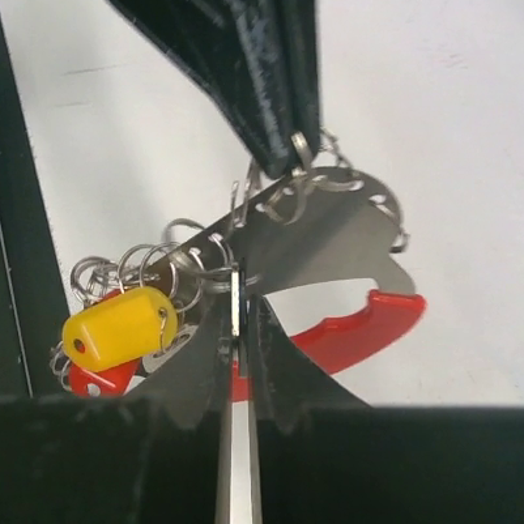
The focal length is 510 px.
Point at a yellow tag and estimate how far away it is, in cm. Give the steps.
Location: (115, 332)
Edge pixels: (107, 299), (131, 359)
Span in pixels = √((131 - 107)² + (359 - 299)²) = 65 px
Actual span ≈ 2.3 cm
Distance from the camera = focal length × actual span / span in pixels = 510 × 2.3 / 65 = 18.0 cm
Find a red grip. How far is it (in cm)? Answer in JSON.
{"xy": [388, 320], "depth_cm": 17.2}
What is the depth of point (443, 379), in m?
0.379
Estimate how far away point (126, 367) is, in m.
0.183
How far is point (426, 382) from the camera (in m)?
0.376
